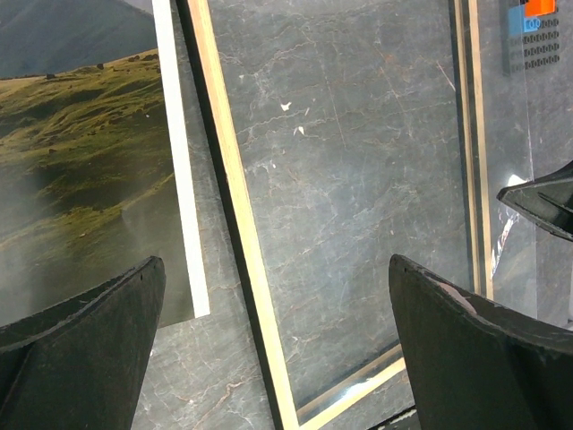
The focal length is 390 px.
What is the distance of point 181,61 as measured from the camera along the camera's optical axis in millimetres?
279

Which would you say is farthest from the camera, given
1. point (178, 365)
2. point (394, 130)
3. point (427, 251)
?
point (427, 251)

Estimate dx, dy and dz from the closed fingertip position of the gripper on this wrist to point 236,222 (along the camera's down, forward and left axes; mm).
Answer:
(-13, 153, 34)

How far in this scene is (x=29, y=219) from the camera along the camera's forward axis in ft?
0.78

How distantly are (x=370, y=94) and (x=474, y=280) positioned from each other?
0.977ft

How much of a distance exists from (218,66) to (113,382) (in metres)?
0.23

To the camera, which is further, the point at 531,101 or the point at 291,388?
the point at 531,101

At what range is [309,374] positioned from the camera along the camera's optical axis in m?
0.38

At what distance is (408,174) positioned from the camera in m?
0.43

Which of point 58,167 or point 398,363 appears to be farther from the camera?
point 398,363

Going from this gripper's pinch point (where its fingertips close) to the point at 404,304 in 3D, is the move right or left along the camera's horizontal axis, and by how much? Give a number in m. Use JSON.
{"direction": "right", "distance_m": 0.043}

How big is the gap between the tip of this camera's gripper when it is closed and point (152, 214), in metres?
0.16

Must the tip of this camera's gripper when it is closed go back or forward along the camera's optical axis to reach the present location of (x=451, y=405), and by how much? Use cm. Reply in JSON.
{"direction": "back", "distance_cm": 5.4}

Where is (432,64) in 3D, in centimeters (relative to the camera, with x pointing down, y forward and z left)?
(-16.6, 42.9, -16.1)

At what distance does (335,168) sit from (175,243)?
0.540 feet

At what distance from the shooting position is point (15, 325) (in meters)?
0.08

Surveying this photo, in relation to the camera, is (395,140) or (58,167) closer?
(58,167)

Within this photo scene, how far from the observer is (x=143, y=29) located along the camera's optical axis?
26.0 centimetres

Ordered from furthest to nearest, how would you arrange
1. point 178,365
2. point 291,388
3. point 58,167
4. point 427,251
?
point 427,251
point 291,388
point 178,365
point 58,167

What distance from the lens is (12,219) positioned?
0.765 ft

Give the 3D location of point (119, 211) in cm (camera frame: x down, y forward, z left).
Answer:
(-0.2, 26.6, 11.6)

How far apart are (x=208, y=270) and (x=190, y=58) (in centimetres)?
16.1

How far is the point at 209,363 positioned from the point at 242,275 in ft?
0.26

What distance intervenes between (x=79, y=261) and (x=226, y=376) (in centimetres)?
15.8

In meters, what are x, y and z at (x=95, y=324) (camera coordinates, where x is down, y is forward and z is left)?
(0.026, 0.092, 0.046)

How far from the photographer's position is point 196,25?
0.881 ft

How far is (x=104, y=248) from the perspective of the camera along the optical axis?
0.863 ft
